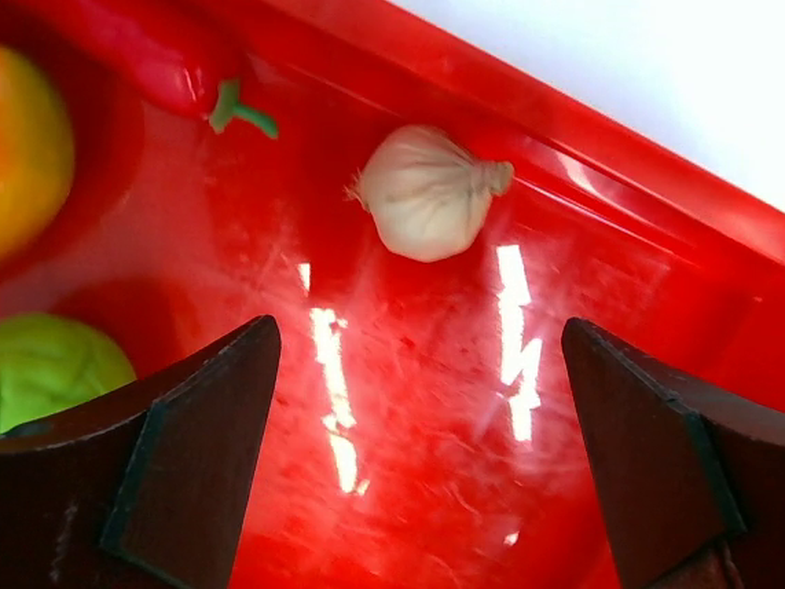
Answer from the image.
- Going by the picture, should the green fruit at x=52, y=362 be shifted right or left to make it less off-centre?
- right
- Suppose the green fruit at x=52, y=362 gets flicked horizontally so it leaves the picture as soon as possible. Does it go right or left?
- left
